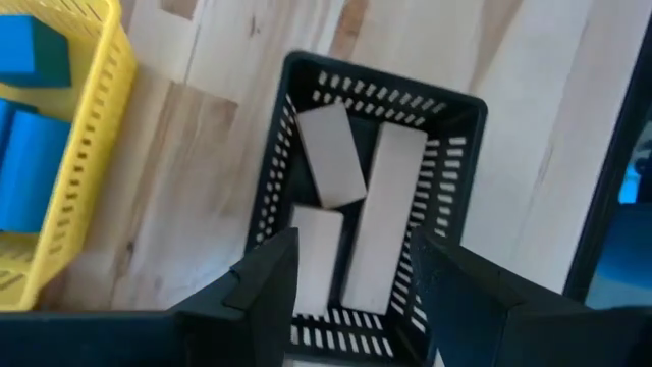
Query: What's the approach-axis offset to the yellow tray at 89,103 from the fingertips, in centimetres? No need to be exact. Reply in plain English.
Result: The forward distance from the fingertips along the approach axis to the yellow tray at 89,103 is 6 cm.
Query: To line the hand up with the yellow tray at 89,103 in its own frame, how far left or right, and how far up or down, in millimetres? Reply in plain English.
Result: Aligning the claw with the yellow tray at 89,103 in the gripper's own frame takes 120 mm left and 40 mm up.
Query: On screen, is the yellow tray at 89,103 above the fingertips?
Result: Yes.
